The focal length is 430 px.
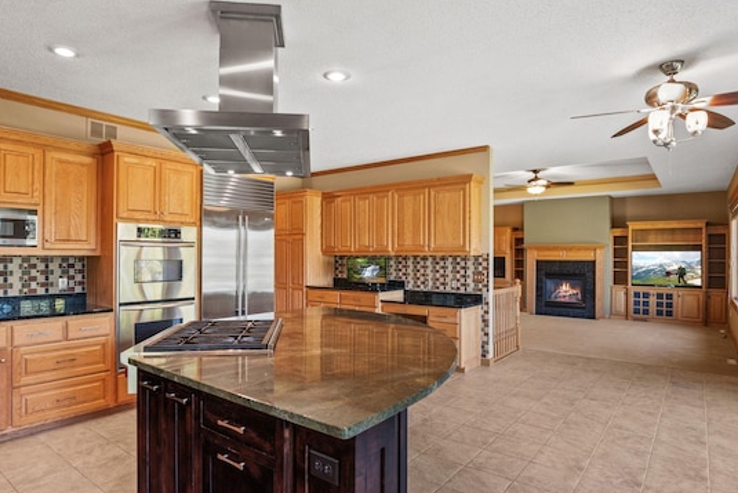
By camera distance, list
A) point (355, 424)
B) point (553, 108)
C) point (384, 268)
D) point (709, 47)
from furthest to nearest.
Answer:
point (384, 268) > point (553, 108) > point (709, 47) > point (355, 424)

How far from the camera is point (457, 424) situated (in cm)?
352

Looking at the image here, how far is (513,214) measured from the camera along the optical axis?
36.9 feet

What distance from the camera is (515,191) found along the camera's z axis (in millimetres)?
9810

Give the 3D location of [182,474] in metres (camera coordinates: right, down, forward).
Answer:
(-0.76, 0.93, 1.72)

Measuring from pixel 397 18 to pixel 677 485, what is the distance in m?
3.20

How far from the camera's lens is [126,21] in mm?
2390

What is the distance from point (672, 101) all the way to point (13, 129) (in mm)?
4934

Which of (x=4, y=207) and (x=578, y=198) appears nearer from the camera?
(x=4, y=207)

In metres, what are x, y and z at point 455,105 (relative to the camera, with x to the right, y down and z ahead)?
(0.76, -1.25, 3.87)

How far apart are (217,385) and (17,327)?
2.59 metres

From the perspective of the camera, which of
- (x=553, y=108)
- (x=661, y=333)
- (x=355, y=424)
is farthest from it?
(x=661, y=333)

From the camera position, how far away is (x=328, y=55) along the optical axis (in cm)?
285

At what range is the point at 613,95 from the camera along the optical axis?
142 inches

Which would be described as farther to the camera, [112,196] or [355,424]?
[112,196]

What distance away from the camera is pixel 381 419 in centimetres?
127

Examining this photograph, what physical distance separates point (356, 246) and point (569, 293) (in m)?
6.16

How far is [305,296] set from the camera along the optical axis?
20.7 ft

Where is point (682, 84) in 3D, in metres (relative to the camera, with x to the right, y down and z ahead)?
(2.11, -1.09, 3.01)

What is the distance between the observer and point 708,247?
29.1 feet

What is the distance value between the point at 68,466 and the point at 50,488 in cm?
26

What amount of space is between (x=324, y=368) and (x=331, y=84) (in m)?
2.37

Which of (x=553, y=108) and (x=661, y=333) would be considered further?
(x=661, y=333)
